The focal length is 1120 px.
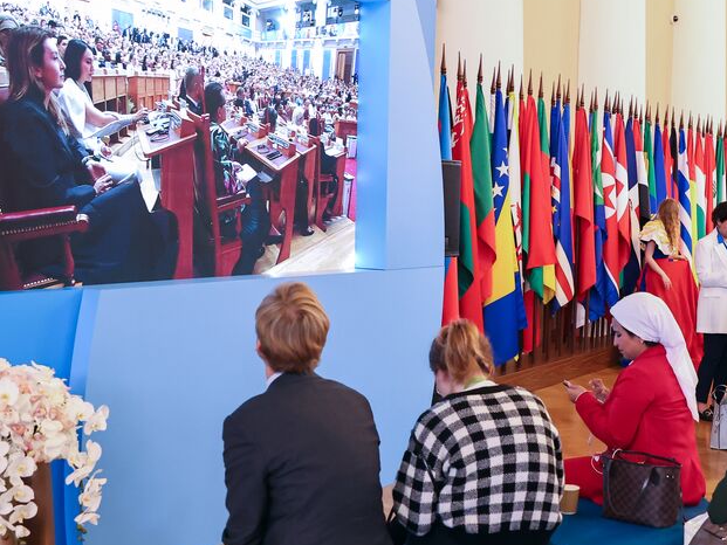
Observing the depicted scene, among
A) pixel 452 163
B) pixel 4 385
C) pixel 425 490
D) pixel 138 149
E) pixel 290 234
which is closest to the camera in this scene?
pixel 425 490

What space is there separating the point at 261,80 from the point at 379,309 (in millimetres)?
1320

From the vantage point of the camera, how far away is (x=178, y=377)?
4746mm

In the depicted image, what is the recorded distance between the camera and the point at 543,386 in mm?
8987

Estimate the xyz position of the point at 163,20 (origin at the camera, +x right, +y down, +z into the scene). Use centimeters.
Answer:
(-81, -104, 485)

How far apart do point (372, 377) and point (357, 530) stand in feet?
9.73

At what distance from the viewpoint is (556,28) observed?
9617 mm

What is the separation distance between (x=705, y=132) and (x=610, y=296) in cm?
304

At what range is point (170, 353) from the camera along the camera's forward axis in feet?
15.4

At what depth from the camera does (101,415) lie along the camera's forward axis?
155 inches

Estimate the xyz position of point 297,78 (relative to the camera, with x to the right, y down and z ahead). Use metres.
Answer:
(-0.31, -0.94, 5.63)

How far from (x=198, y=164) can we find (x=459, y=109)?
2924 millimetres

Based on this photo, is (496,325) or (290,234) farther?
(496,325)

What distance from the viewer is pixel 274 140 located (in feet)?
17.9

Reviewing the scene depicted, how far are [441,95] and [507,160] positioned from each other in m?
0.87

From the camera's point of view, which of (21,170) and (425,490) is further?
(21,170)

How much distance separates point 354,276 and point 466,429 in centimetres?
278

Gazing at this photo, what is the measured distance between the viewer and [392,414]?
19.7 ft

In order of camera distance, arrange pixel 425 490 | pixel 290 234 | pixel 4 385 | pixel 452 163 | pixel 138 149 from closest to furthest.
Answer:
pixel 425 490, pixel 4 385, pixel 138 149, pixel 290 234, pixel 452 163

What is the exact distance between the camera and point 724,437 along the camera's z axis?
6.88m

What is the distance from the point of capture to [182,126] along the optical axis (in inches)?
195

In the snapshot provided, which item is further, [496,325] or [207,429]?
[496,325]

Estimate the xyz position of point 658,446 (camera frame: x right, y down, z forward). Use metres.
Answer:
(1.09, 0.64, 4.01)
